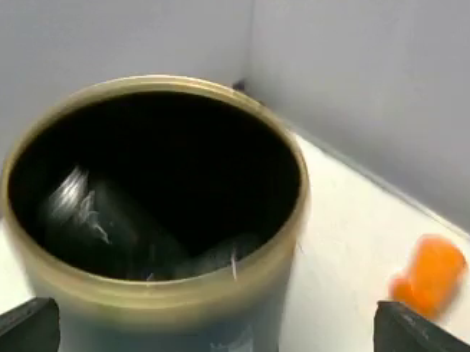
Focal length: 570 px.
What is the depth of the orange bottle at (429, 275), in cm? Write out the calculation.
Real size: about 5.9 cm
Edge pixels: (412, 264), (454, 291)
Apparent size = sqrt((454 - 412)^2 + (291 - 264)^2) = 50 px
Distance = focal length * real size / apparent size = 570 * 5.9 / 50 = 67.3 cm
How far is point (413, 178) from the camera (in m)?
0.83
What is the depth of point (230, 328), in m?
0.42
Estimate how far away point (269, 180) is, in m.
0.47
